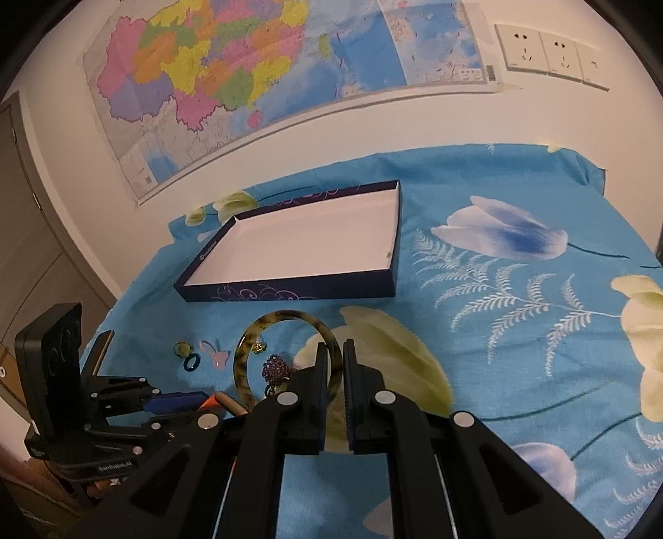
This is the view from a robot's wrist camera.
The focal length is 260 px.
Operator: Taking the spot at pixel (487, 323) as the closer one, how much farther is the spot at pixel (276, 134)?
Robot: 238 millimetres
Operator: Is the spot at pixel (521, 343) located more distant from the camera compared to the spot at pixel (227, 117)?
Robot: No
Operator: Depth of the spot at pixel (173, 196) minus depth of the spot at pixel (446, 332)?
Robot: 379 millimetres
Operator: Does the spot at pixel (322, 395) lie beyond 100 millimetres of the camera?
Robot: No
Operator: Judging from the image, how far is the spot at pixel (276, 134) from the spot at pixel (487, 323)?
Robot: 449 millimetres
